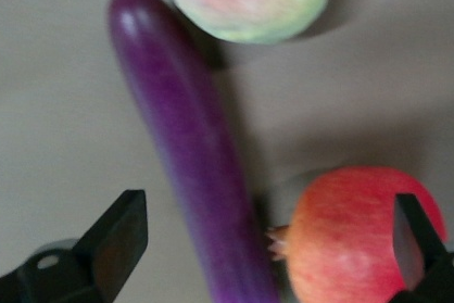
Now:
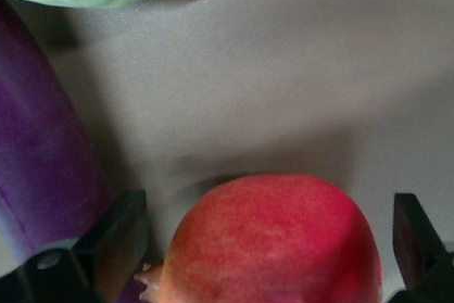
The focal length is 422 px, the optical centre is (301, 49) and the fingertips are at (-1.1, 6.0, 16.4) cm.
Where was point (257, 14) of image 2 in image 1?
[357, 47]
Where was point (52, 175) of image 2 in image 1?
[213, 157]
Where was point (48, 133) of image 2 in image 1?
[212, 128]
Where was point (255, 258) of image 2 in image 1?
[362, 217]
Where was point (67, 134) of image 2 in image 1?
[223, 129]
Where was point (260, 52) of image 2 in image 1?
[357, 74]
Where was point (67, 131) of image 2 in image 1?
[223, 128]
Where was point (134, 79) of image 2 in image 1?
[262, 92]
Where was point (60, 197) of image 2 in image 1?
[218, 172]
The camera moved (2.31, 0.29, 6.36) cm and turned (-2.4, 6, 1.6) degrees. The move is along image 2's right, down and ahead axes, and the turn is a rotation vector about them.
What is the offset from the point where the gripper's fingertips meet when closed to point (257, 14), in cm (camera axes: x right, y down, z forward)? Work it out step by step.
In image 1: (357, 47)
Lens distortion: small
With the camera's turn undone = (357, 47) rotated by (2.4, -6, -1.6) degrees = (312, 28)
Shift in x = 312 - 257 = 55 px
Pixels from centre = 312 - 301 = 11 px
Depth = (focal length * move right - pixels from centre * move ahead) / shift = (422 * 2.31 - 11 * 6.36) / 55 = (974.82 - 69.96) / 55 = 904.86 / 55 = 16.5 cm
Right of the camera = (x - centre x) * depth / focal length = (257 - 301) * 16.5 / 422 = -1.7 cm
Down from the camera = (y - centre y) * depth / focal length = (14 - 49) * 16.5 / 422 = -1.4 cm
From the fingertips = (right, down, depth) - fingertips = (-1.7, -1.4, 16.5) - (-1.1, 6.0, 16.4) = (-0.6, -7.4, 0.1) cm
Would the fingertips close on that exact spot? no
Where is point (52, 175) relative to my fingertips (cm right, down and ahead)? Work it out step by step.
In image 1: (213, 157)
Lens distortion: small
With the camera's turn undone = (213, 157) rotated by (2.4, -6, -1.6) degrees = (170, 144)
Shift in x = 170 - 52 = 118 px
Pixels from centre = 170 - 301 = -131 px
Depth = (focal length * move right - pixels from centre * move ahead) / shift = (422 * 2.31 - (-131) * 6.36) / 118 = (974.82 - (-833.16)) / 118 = 1807.98 / 118 = 15.3 cm
Right of the camera = (x - centre x) * depth / focal length = (52 - 301) * 15.3 / 422 = -9.0 cm
Down from the camera = (y - centre y) * depth / focal length = (175 - 49) * 15.3 / 422 = 4.6 cm
From the fingertips = (right, down, depth) - fingertips = (-9.0, 4.6, 15.3) - (-1.1, 6.0, 16.4) = (-7.9, -1.4, -1.1) cm
Would the fingertips close on that exact spot? no
